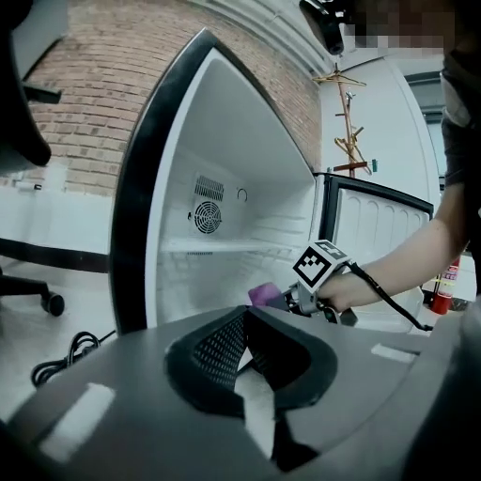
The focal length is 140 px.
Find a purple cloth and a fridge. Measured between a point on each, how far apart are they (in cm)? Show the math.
Purple cloth: pixel (264, 293), depth ≈ 34.1 cm
Fridge: pixel (221, 201), depth ≈ 38.3 cm
Offset in the image plane ≈ 26.7 cm
Depth offset = 38.3 - 34.1 = 4.2 cm
Distance = √(offset in the image plane² + depth offset²) = √(26.7² + 4.2²) = 27.0 cm
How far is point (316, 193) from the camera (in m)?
0.35
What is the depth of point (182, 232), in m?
0.31
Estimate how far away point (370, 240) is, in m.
0.32
